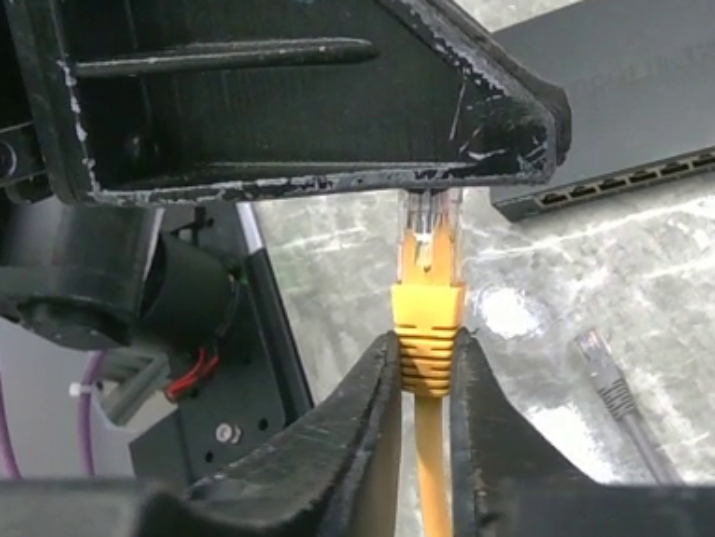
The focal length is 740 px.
<question>From the camera, how far is the grey plug at 607,379?</question>
<answer>~32.0 centimeters</answer>
<question>From the camera, how far is the spot at pixel 480,34?</question>
<answer>~12.7 centimeters</answer>
<question>From the camera, how far is the grey marbled counter at 663,267?</question>
<answer>~32.1 centimeters</answer>
